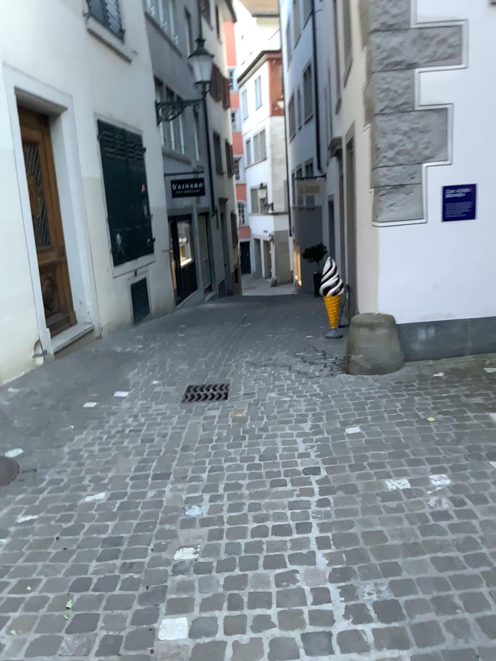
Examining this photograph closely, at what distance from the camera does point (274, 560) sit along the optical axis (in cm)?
210

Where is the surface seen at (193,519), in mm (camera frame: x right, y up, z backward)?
(-239, -880, -2463)

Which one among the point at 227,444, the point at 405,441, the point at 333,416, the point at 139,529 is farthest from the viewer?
the point at 333,416

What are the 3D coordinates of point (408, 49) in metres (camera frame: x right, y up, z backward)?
(1.23, 2.10, -4.19)

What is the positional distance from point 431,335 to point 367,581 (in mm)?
3060

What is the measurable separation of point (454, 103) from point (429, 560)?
11.7 ft

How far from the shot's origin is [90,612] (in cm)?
191

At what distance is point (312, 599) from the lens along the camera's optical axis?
1.86m

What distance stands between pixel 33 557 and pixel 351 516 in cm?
133

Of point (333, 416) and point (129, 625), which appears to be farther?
point (333, 416)

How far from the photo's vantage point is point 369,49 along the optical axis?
423cm

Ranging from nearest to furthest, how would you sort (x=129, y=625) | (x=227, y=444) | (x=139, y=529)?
(x=129, y=625), (x=139, y=529), (x=227, y=444)

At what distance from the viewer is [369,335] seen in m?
4.48

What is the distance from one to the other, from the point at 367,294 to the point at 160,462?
2395 mm

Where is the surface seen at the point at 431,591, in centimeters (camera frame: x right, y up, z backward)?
(61, -89, -182)

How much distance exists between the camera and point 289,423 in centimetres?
355

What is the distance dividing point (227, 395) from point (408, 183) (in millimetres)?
2238

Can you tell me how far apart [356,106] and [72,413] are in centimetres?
336

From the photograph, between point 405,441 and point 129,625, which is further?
point 405,441

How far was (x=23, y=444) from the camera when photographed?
138 inches

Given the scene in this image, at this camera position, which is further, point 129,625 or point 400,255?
point 400,255

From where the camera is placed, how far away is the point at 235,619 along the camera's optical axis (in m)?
1.81

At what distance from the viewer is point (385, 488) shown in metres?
2.54
